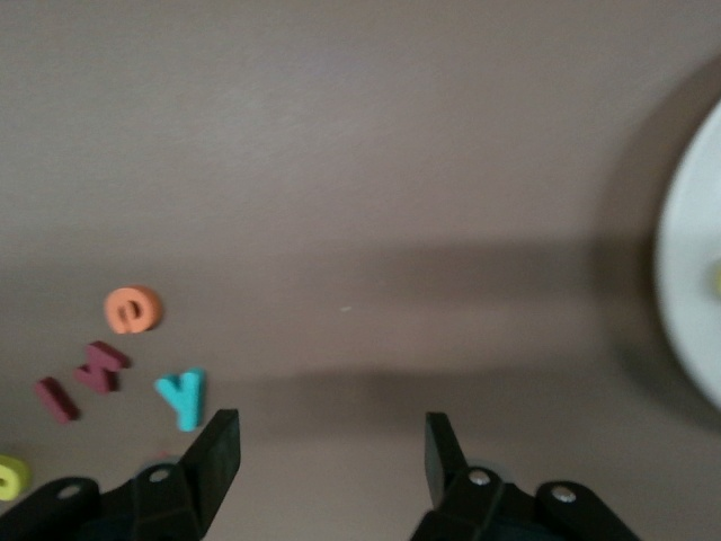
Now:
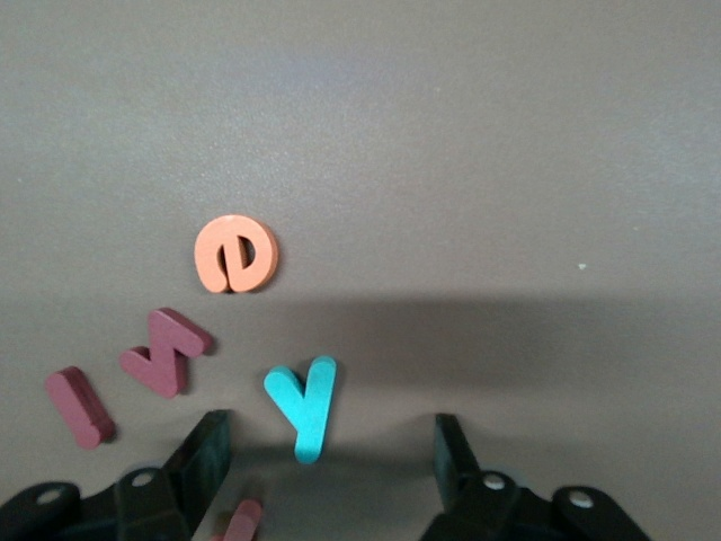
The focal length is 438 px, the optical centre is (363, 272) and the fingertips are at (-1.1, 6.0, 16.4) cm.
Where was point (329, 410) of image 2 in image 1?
[198, 399]
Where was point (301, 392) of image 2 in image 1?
[177, 390]
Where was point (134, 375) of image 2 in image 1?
[82, 382]
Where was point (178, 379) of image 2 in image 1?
[107, 383]
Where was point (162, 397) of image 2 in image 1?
[100, 393]
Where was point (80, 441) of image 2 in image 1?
[57, 420]
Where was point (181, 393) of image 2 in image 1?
[110, 391]
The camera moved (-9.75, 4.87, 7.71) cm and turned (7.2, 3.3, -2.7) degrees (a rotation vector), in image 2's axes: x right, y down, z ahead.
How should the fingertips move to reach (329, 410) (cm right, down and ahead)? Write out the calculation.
Same point in image 1: (198, 399)
Lens distortion: small
With the camera's turn undone = (198, 399) rotated by (-7.2, -3.3, 2.7) degrees = (152, 456)
Parallax in x = 152 − 329 = -177 px
Pixels from centre = 152 − 363 = -211 px
Depth = (focal length × move right − pixels from centre × move ahead) / parallax = (438 × (-9.75) − (-211) × 7.71) / (-177) = (-4270.5 − (-1626.81)) / (-177) = -2643.69 / (-177) = 14.9 cm
Right of the camera = (x − centre x) × depth / focal length = (329 − 363) × 14.9 / 438 = -1.2 cm
Down from the camera = (y − centre y) × depth / focal length = (410 − 272) × 14.9 / 438 = 4.7 cm
From the fingertips = (right, down, depth) − fingertips = (-1.2, 4.7, 14.9) − (-1.1, 6.0, 16.4) = (-0.1, -1.3, -1.5) cm
Between the fingers? maybe
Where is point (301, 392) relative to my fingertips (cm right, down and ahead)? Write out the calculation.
Same point in image 1: (177, 390)
Lens distortion: small
With the camera's turn undone = (177, 390) rotated by (-7.2, -3.3, 2.7) degrees = (130, 445)
Parallax in x = 130 − 301 = -171 px
Pixels from centre = 130 − 363 = -233 px
Depth = (focal length × move right − pixels from centre × move ahead) / parallax = (438 × (-9.75) − (-233) × 7.71) / (-171) = (-4270.5 − (-1796.43)) / (-171) = -2474.07 / (-171) = 14.5 cm
Right of the camera = (x − centre x) × depth / focal length = (301 − 363) × 14.5 / 438 = -2.1 cm
Down from the camera = (y − centre y) × depth / focal length = (392 − 272) × 14.5 / 438 = 4.0 cm
From the fingertips = (right, down, depth) − fingertips = (-2.1, 4.0, 14.5) − (-1.1, 6.0, 16.4) = (-1.0, -2.0, -1.9) cm
Between the fingers? no
